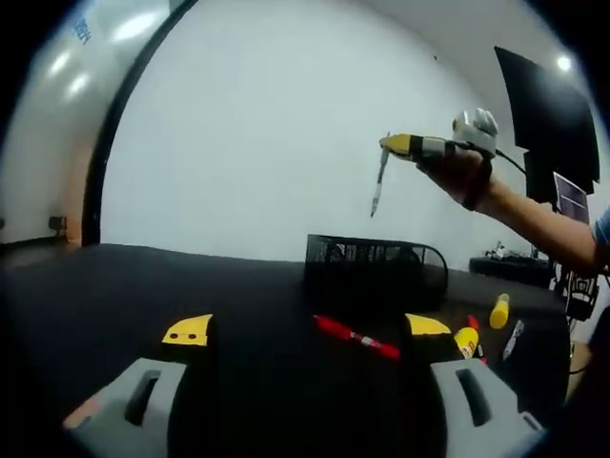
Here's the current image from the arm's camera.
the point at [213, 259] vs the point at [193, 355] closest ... The point at [193, 355]
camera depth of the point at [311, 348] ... 6.6 inches
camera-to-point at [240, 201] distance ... 22.1 inches
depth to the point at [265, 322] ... 8.2 inches
